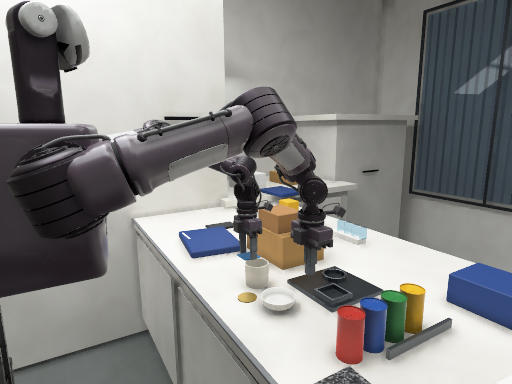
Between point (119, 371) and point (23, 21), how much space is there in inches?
78.04

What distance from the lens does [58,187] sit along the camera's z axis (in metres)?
0.395

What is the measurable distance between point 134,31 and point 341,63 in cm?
257.0

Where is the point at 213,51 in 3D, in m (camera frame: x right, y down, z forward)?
(-0.284, -0.939, 2.246)

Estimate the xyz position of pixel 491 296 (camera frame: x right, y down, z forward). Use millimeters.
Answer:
(692, 307, 987)

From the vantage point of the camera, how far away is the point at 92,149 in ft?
1.368

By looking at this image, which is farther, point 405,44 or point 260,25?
point 405,44

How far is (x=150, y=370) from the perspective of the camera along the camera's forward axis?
1.962 meters

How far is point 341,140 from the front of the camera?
3132 millimetres

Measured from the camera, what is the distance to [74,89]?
1878mm

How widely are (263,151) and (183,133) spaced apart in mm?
128

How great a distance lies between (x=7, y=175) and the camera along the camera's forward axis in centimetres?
47.4

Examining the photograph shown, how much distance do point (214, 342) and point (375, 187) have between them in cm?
278.7

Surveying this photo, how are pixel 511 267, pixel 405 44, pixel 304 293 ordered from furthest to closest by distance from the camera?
pixel 405 44
pixel 511 267
pixel 304 293

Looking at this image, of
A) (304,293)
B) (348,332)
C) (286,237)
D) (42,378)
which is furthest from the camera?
(42,378)

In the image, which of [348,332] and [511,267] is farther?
[511,267]

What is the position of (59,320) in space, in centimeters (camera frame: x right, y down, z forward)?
(-118.7, 77.7, 203.0)

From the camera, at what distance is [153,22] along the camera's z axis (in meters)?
2.029

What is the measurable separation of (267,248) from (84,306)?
4.500ft

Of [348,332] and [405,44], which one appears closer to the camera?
[348,332]

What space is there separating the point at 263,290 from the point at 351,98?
3.360 metres

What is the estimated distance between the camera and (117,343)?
7.251 feet

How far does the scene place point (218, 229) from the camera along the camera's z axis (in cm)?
179.6
